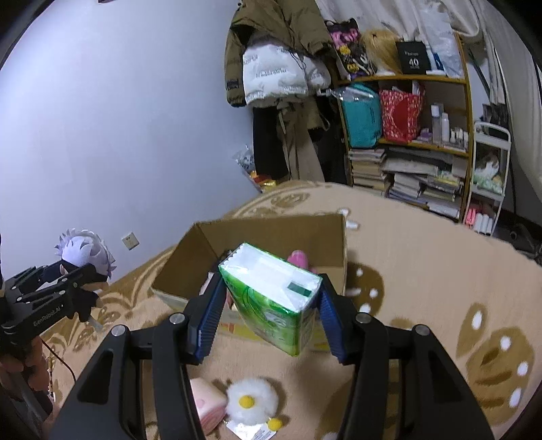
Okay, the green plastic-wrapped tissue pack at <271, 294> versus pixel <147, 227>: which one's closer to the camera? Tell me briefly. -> The green plastic-wrapped tissue pack at <271, 294> is nearer the lens.
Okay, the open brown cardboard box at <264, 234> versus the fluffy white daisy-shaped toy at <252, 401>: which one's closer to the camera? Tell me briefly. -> The fluffy white daisy-shaped toy is nearer the lens.
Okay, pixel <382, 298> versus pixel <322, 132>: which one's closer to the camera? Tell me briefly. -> Pixel <382, 298> is nearer the lens.
